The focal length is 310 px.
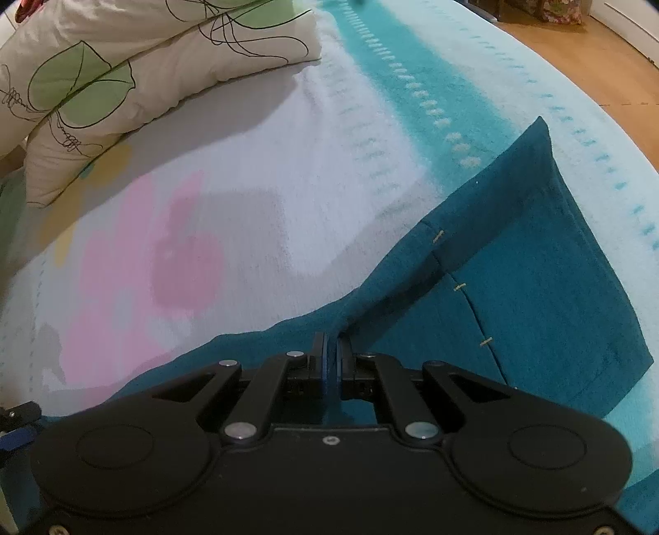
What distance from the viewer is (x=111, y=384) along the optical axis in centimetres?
19.3

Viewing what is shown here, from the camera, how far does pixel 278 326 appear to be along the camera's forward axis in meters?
0.171

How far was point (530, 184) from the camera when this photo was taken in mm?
164

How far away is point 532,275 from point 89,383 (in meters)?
0.349

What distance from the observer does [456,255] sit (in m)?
0.163

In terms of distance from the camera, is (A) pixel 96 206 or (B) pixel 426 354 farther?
(A) pixel 96 206

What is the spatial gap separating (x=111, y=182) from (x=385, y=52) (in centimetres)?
37.9

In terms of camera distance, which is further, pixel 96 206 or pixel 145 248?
pixel 96 206

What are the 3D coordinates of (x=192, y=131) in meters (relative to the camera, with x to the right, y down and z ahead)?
(-0.164, -0.171, 0.301)

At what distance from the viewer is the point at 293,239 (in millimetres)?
209

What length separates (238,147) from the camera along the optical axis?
0.267m

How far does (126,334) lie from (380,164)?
244 millimetres

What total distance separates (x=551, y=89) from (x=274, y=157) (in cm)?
31.3

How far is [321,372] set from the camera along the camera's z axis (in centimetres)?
10.0

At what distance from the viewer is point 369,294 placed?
6.03 inches

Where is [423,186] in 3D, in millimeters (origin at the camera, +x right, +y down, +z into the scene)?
(63, -66, 206)

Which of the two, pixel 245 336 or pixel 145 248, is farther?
pixel 145 248

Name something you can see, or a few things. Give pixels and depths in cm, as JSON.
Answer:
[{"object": "cream pillow", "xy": [123, 82], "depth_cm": 25.1}, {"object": "pants", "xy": [535, 268], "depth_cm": 15.6}]
